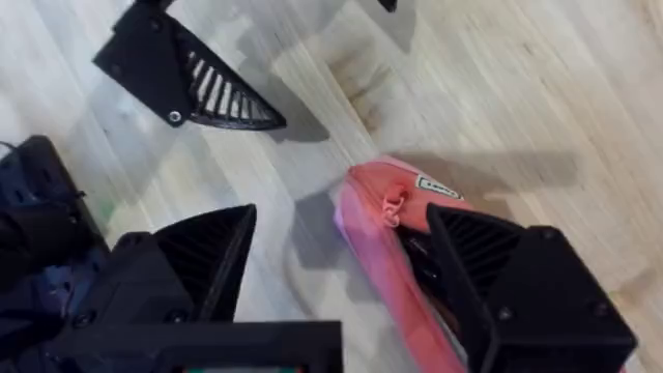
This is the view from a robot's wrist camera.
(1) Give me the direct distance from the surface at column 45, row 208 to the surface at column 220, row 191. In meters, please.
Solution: 0.167 m
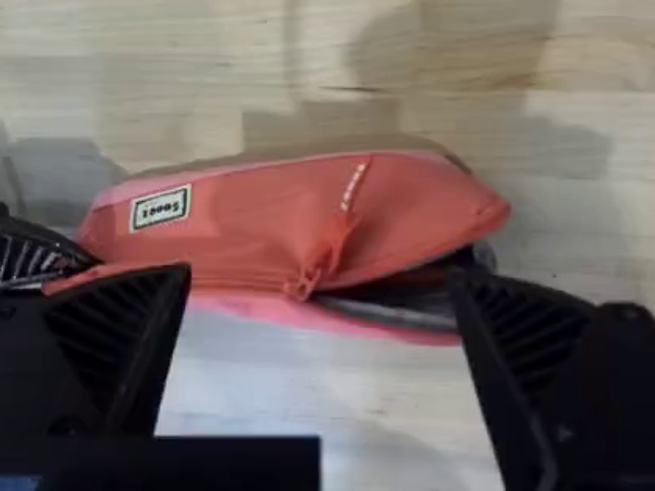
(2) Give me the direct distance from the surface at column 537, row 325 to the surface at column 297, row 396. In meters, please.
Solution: 0.267 m
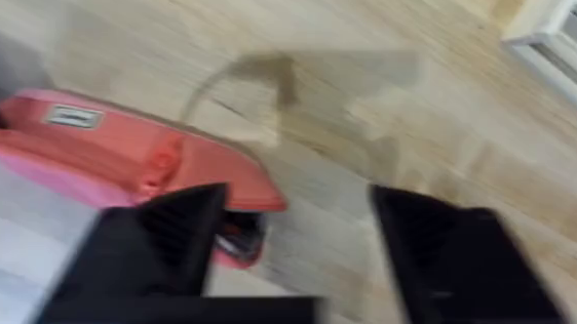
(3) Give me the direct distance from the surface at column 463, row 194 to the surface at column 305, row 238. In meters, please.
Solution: 0.164 m
